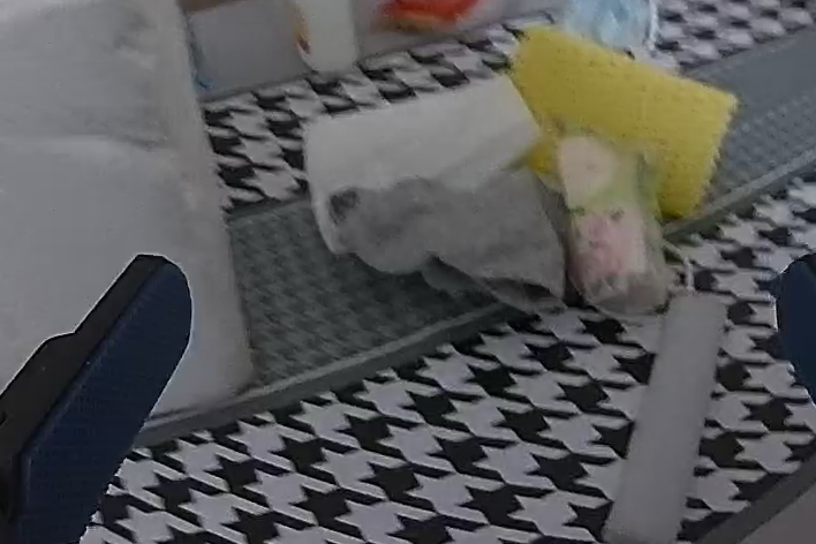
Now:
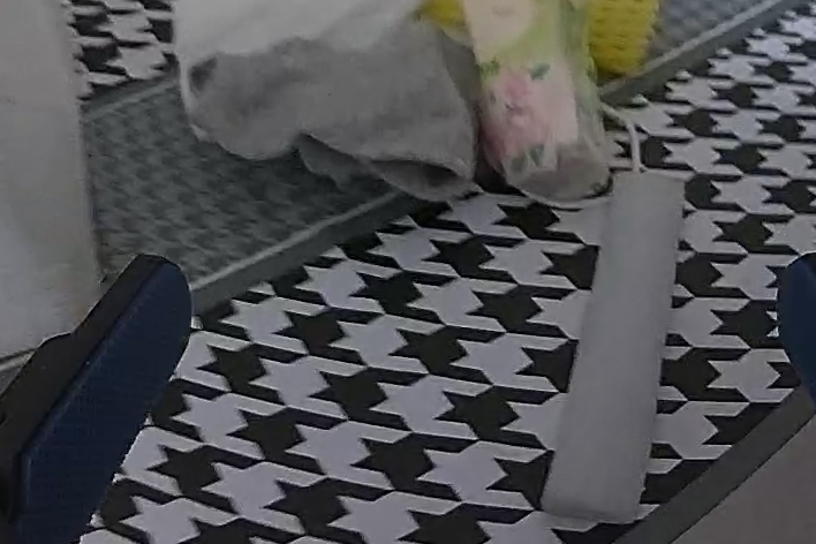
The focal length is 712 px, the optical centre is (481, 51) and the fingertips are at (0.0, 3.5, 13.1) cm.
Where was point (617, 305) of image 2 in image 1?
[667, 396]
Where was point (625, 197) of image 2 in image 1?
[678, 315]
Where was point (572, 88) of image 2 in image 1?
[641, 228]
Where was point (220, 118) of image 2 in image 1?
[363, 240]
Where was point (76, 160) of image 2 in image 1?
[229, 262]
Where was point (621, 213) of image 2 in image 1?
[675, 327]
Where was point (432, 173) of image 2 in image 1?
[532, 291]
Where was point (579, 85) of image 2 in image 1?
[647, 226]
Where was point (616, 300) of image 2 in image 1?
[666, 392]
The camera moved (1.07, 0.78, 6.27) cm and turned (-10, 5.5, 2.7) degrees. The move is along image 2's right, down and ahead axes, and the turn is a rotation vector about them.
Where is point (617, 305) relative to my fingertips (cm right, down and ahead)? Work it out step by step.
Same point in image 1: (667, 396)
Lens distortion: too large to triangulate
Depth by eye ≈ 17.7 cm
Right of the camera ≈ 3.6 cm
Down from the camera ≈ 6.7 cm
From the fingertips = (right, down, depth) - fingertips = (3.6, 6.7, 17.7) - (0.0, 3.5, 13.1) = (3.6, 3.2, 4.6) cm
Is that point where the fingertips would close? no
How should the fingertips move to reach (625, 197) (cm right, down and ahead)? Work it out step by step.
Same point in image 1: (678, 315)
Lens distortion: too large to triangulate
Depth by eye ≈ 20.7 cm
Right of the camera ≈ 4.3 cm
Down from the camera ≈ 4.4 cm
From the fingertips = (right, down, depth) - fingertips = (4.3, 4.4, 20.7) - (0.0, 3.5, 13.1) = (4.3, 0.9, 7.6) cm
Is that point where the fingertips would close? no
